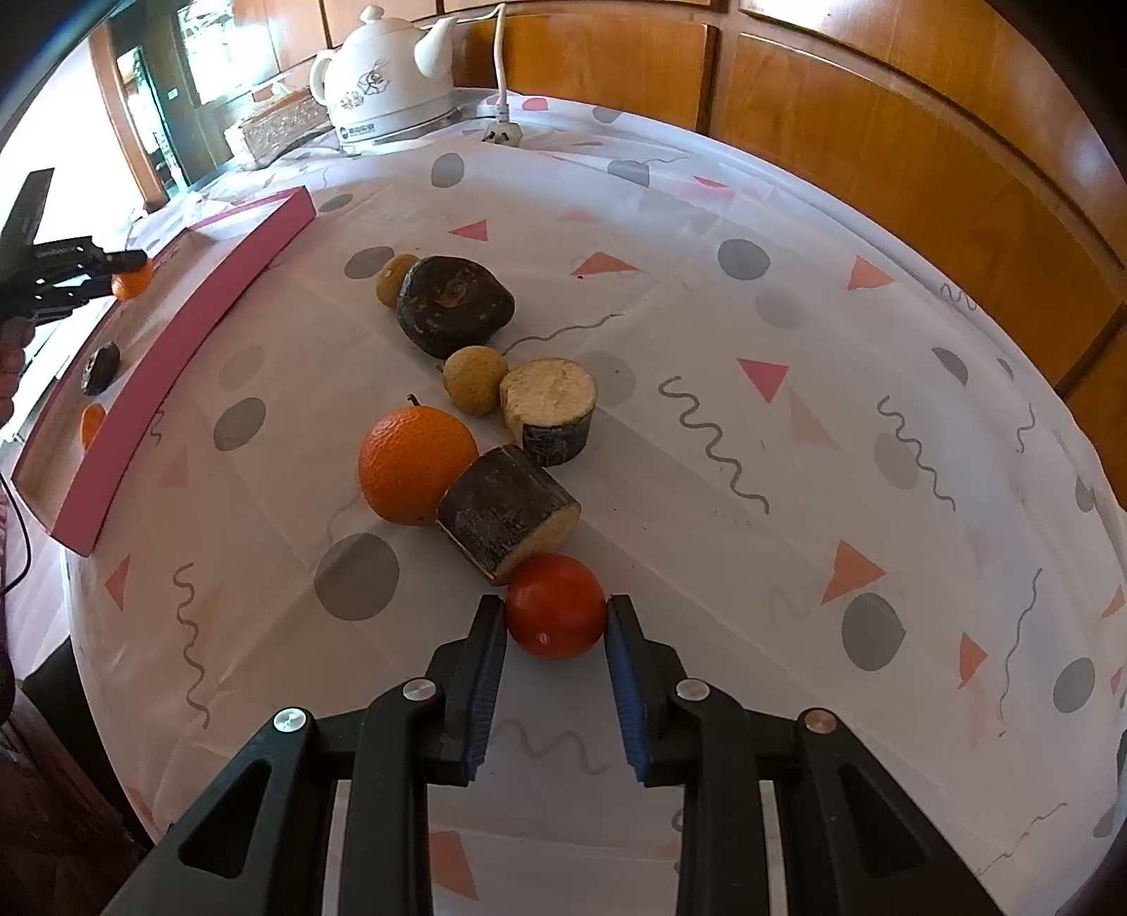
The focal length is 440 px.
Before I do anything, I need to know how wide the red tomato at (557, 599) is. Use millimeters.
27 mm
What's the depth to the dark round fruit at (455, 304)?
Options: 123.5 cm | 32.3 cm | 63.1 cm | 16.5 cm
16.5 cm
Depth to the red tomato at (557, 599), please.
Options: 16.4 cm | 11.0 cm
11.0 cm
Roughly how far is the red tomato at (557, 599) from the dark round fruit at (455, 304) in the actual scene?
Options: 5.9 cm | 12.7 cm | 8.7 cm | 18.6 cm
12.7 cm
